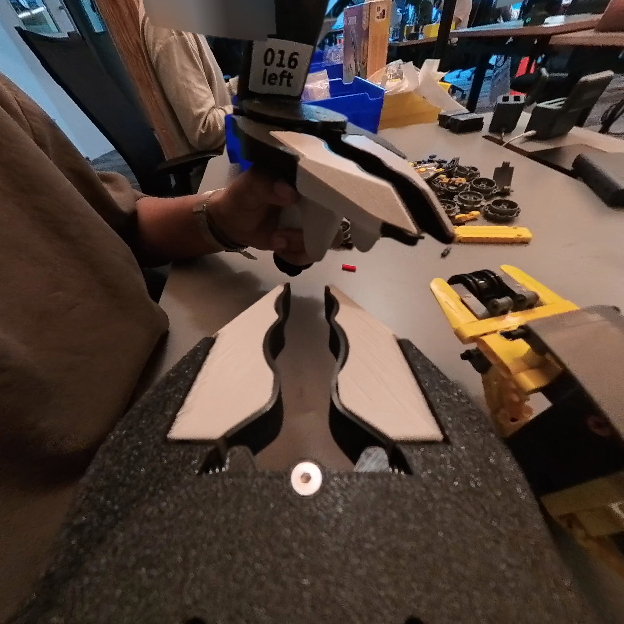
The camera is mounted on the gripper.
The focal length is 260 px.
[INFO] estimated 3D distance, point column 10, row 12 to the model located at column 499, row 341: 508.9 cm
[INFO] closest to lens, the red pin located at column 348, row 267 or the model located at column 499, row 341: the model
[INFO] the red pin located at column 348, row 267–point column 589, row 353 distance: 24.0 cm
